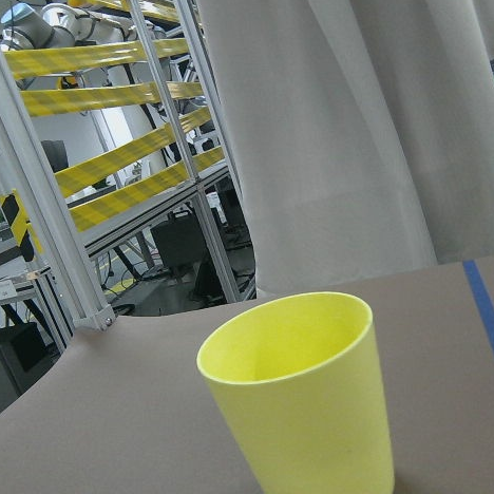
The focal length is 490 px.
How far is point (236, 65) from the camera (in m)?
0.985
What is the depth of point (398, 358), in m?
0.329
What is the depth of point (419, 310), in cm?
38.0
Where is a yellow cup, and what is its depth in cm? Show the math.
Position in the image: (278, 415)
Edges: (222, 412), (382, 388)
Apparent size = √((382 - 222)² + (412 - 388)²) = 162 px
Physical size ≈ 6.8 cm
Distance from the camera = focal length · physical size / apparent size = 490 · 6.8 / 162 = 20.6 cm
